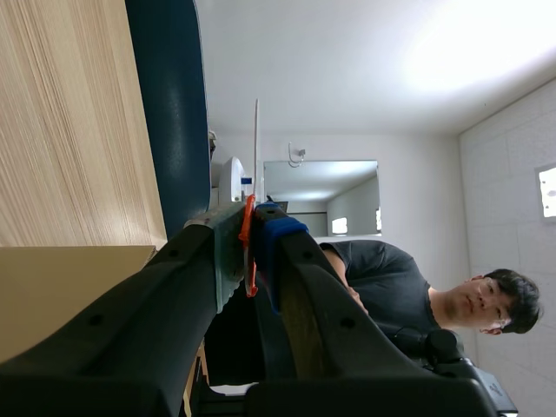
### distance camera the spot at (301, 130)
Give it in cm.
276.3 centimeters

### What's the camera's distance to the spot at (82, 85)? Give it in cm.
31.5 centimeters

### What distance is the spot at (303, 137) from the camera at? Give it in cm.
283.3 centimeters

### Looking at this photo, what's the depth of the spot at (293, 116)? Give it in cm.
249.1 centimeters

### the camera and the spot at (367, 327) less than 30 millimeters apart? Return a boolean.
false

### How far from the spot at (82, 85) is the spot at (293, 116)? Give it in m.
2.259 meters

